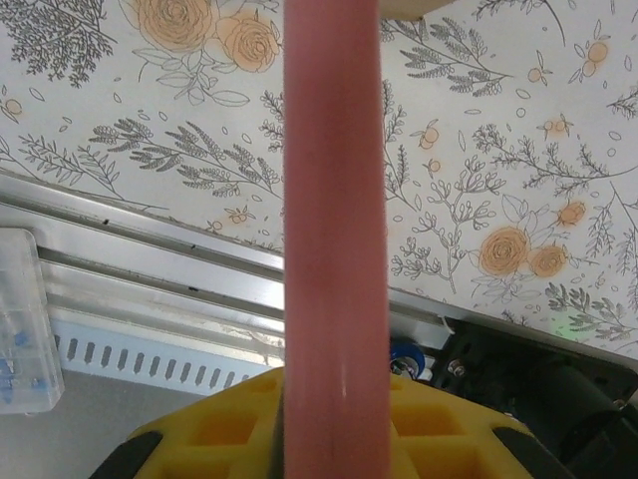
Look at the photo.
The depth of the metal rail at (180, 289) is 0.261 m.
Between the smooth pink bar at (334, 200) and the flowery table cover at (498, 150), the one more in the foreground is the smooth pink bar.
The spot at pixel (37, 401) sits 0.253 m from the camera.
From where the picture was taken, the spot at pixel (178, 201) is about 0.238 m away.
Seen from the camera, the spot at pixel (400, 15) lies at a depth of 0.215 m.
The distance between the lens and the spot at pixel (601, 150) is 0.267 m.
Looking through the camera, the spot at pixel (127, 300) is about 0.258 m away.
